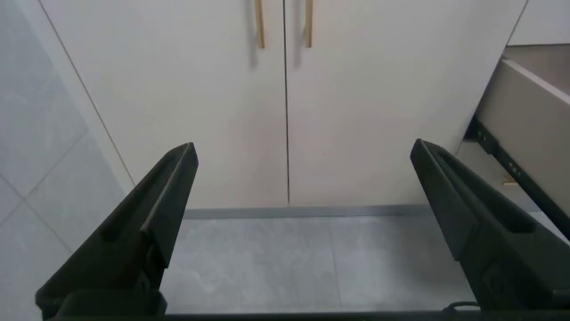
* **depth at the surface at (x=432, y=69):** 56.4 cm
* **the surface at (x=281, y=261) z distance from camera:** 85.5 cm
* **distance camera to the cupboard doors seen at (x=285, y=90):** 58.9 cm
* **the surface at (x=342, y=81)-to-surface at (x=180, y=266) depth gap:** 26.9 cm
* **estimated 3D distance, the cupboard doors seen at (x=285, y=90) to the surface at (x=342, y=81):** 11.4 cm
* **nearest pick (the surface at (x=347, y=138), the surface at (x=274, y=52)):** the surface at (x=274, y=52)
